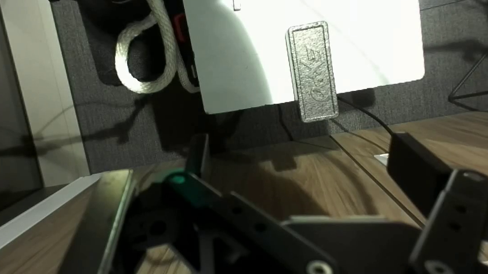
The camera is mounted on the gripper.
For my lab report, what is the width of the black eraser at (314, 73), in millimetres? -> roughly 54 millimetres
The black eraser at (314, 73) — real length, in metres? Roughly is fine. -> roughly 0.13 metres
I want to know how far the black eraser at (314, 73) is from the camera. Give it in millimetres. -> roughly 441 millimetres
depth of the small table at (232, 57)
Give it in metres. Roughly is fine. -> roughly 0.45 metres
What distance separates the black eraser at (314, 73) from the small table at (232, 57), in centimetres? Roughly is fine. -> roughly 11 centimetres
